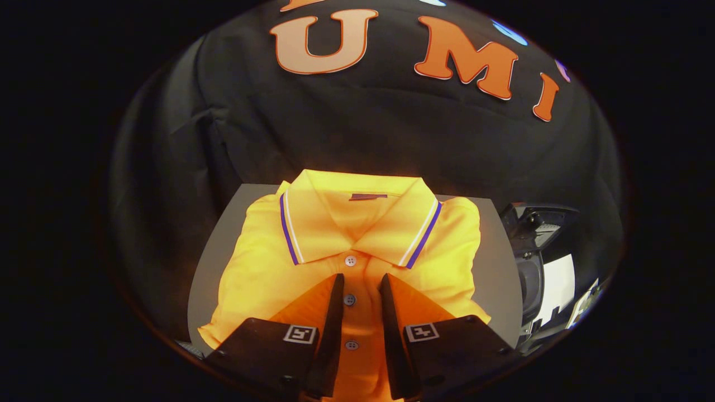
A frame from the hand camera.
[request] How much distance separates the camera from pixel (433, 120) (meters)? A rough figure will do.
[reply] 0.50 meters
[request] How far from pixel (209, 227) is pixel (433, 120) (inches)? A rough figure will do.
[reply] 37 inches
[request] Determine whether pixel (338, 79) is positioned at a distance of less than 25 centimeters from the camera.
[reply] no
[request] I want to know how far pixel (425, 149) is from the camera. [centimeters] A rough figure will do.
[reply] 61 centimeters
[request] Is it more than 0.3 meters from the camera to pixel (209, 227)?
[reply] yes
